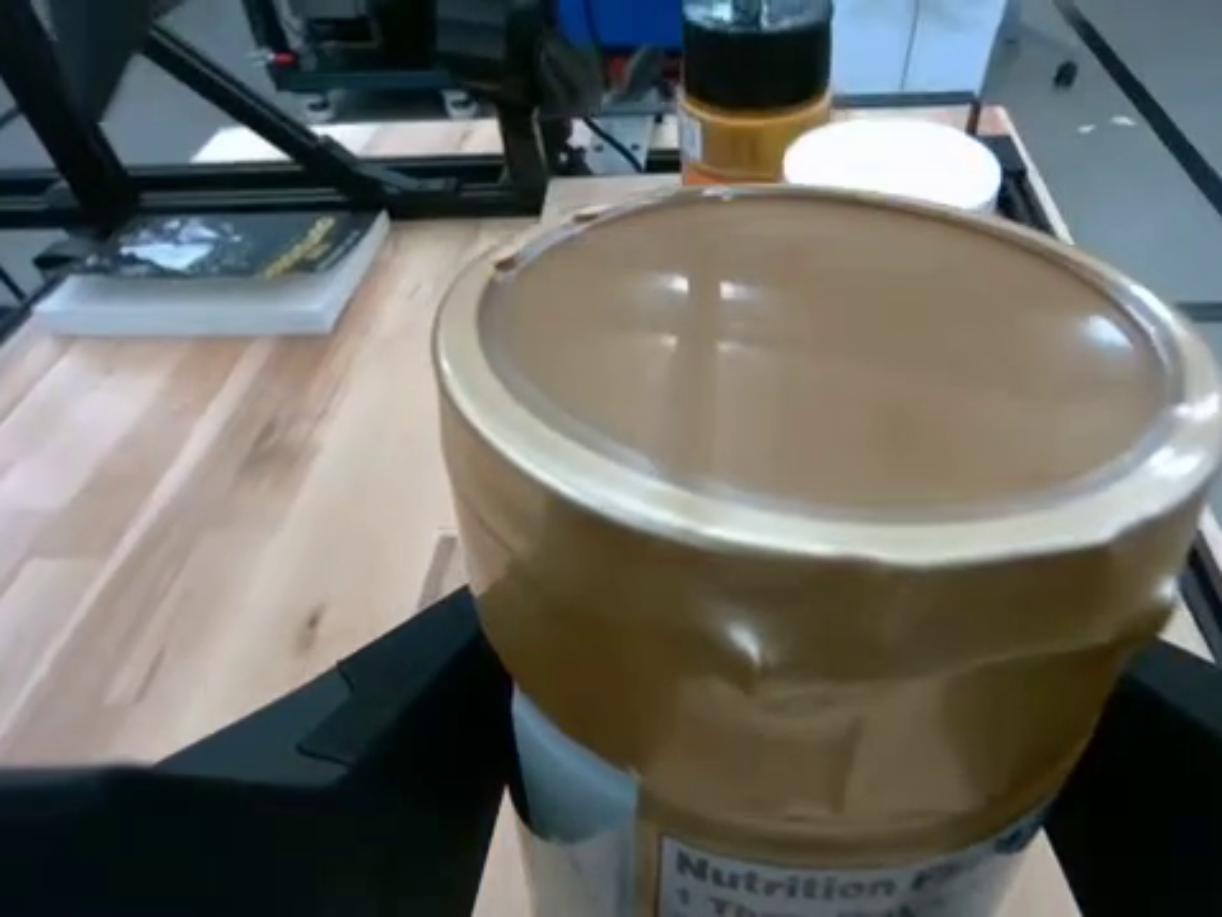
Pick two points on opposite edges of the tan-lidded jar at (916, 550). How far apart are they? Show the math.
Physical size ≈ 5.4 cm
Endpoints: (467, 550), (1187, 550)
Size in pixels = 1187 - 467 = 720 px
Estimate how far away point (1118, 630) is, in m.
0.060
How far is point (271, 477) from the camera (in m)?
0.475
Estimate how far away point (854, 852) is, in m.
0.064
